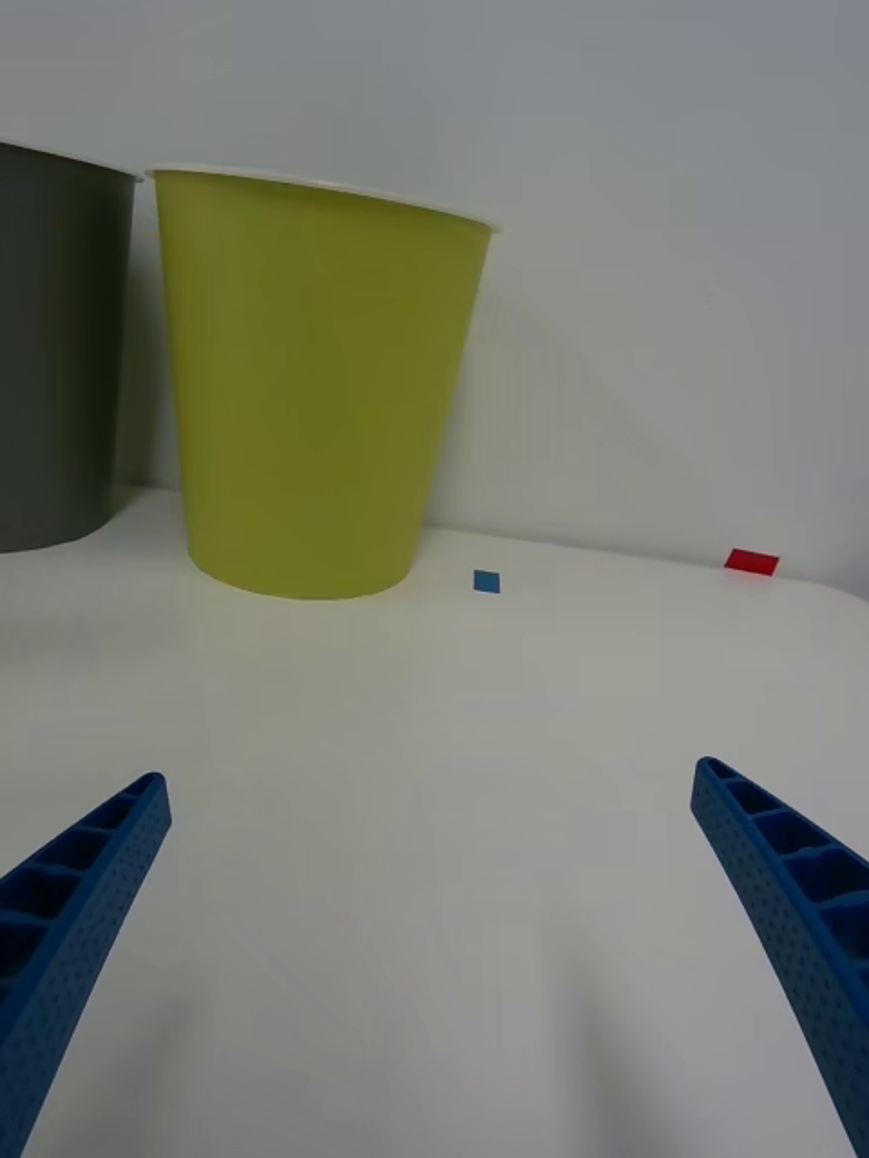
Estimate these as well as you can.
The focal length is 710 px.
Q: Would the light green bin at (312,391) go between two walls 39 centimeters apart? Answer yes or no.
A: Yes.
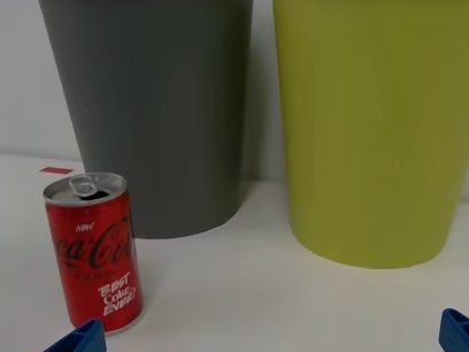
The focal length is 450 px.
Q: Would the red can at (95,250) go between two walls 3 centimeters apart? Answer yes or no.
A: No.
